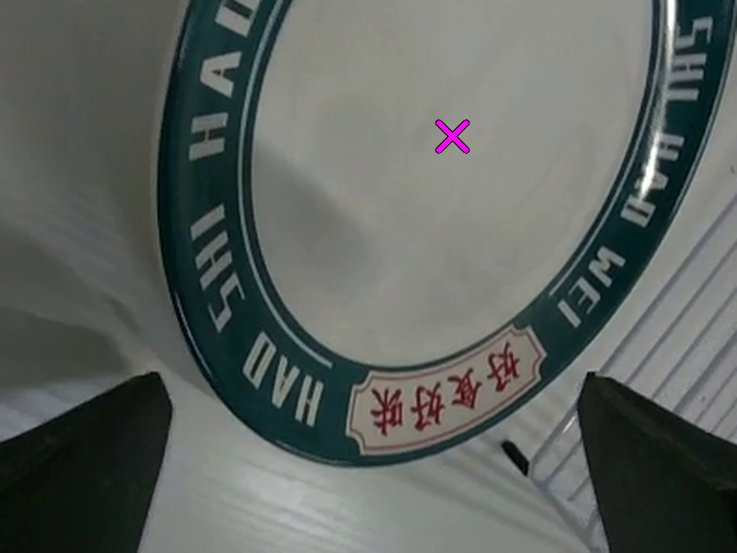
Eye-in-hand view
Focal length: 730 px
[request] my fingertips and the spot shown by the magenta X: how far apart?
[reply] about 66 mm
